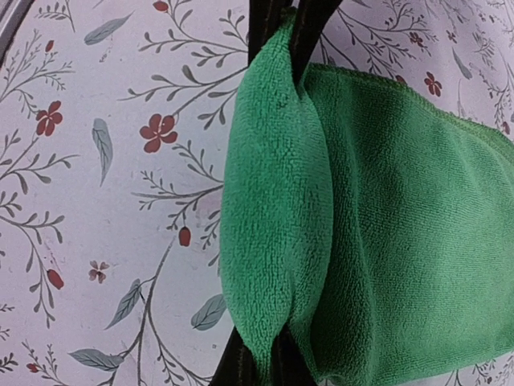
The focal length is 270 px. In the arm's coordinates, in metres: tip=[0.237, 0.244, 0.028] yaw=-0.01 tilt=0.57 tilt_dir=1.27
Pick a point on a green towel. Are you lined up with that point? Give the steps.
Green towel: at (368, 205)
Going straight down, the gripper lands at: (261, 331)
Gap right in the picture ≈ 0.051 m
Gap up in the picture ≈ 0.048 m
Picture right, in the arm's axes = (cos(yaw), sin(yaw)) = (cos(-0.01), sin(-0.01)) = (1.000, -0.010)
Picture up, in the arm's axes = (-sin(yaw), cos(yaw)) = (0.010, 1.000)
Move = gap right * picture right + gap up * picture up = 0.051 * (1.000, -0.010) + 0.048 * (0.010, 1.000) = (0.051, 0.047) m
Goal = tip + move = (0.237, 0.244) + (0.051, 0.047) = (0.288, 0.291) m
Distance to move = sqrt(0.051^2 + 0.047^2) = 0.069 m
Lined up (within 0.02 m)? 0.069 >= 0.02, so no
